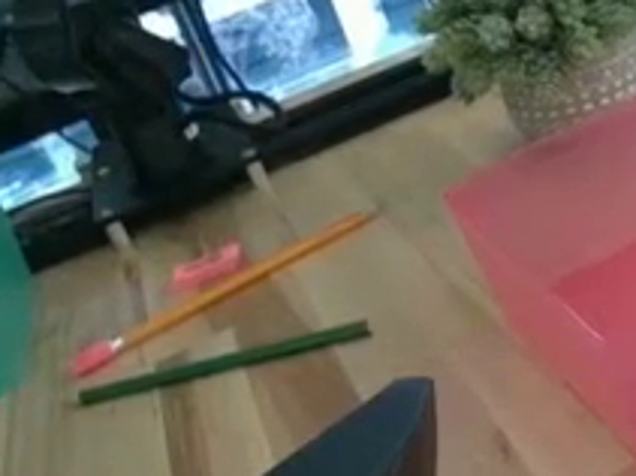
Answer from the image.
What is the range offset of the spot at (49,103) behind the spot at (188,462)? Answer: 11.5 in
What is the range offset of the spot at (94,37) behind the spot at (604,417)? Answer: 13.8 in
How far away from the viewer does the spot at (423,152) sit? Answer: 26.9 in
